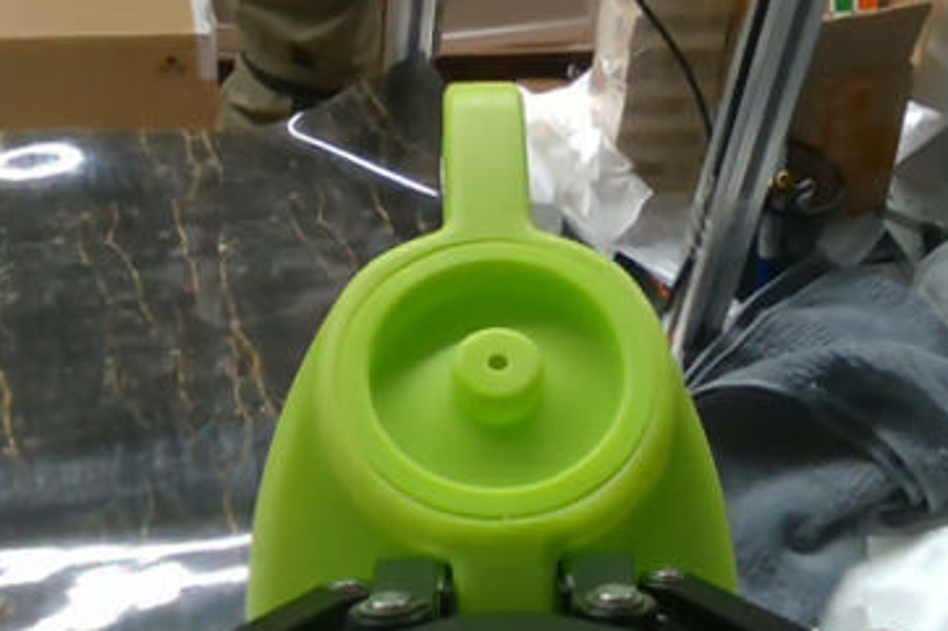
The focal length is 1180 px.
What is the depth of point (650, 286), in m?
0.869
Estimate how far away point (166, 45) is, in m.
1.928
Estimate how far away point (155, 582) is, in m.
0.635
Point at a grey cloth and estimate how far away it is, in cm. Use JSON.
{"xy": [862, 409], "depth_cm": 71.0}
